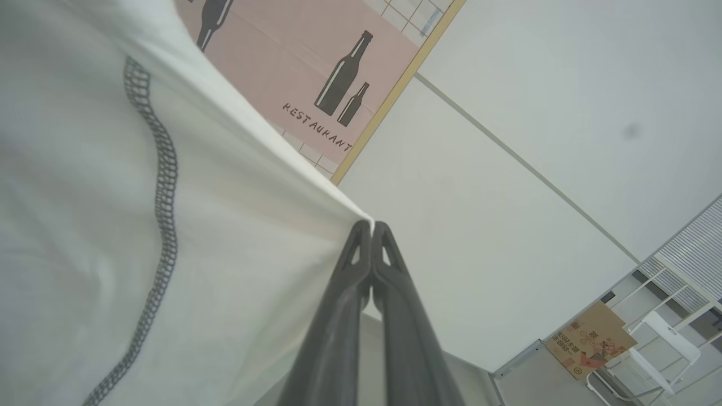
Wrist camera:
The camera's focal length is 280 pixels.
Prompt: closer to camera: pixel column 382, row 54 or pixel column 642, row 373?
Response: Pixel column 382, row 54.

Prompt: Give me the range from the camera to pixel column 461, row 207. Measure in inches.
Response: 36.2 inches.

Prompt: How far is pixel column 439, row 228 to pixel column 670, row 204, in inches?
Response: 32.5 inches.

